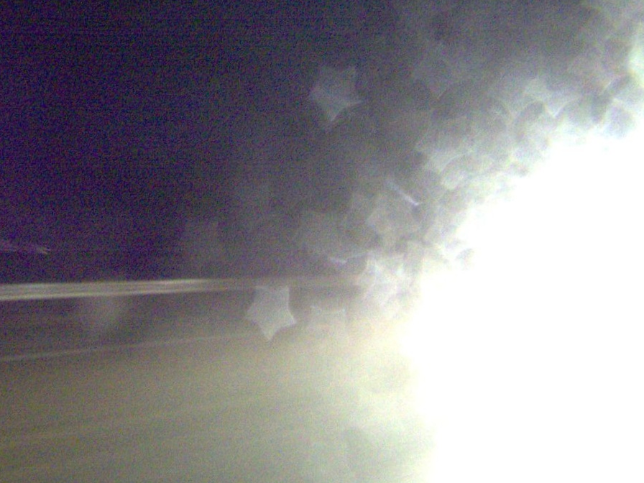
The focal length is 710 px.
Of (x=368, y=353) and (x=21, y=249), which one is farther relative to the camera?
(x=21, y=249)

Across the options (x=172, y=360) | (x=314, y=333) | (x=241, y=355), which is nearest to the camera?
(x=172, y=360)

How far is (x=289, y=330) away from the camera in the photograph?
1279 cm

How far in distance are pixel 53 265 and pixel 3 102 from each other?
16.1ft

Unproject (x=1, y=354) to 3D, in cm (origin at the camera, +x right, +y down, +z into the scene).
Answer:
(-434, 149, 913)

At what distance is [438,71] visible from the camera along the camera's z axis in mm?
2812

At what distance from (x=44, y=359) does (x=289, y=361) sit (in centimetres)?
324

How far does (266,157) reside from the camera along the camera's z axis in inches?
90.8

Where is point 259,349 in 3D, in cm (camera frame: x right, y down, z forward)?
(-93, 155, 1065)

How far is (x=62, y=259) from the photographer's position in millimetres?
21261

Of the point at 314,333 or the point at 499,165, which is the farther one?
the point at 314,333

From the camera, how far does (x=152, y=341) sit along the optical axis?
1093cm

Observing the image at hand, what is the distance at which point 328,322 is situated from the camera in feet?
47.8

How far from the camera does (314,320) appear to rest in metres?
14.8

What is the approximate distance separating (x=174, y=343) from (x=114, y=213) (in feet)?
45.2

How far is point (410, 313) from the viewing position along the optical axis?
1741 centimetres

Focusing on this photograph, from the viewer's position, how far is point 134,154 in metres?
29.3

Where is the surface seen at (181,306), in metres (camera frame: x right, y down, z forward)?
(-3.22, 1.45, 16.17)

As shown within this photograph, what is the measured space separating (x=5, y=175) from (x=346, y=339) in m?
11.8

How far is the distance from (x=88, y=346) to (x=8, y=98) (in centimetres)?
1240

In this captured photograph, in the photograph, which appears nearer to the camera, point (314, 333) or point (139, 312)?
point (314, 333)

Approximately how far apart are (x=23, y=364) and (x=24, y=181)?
1335 cm

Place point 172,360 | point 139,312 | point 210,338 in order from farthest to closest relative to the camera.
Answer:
point 139,312, point 210,338, point 172,360
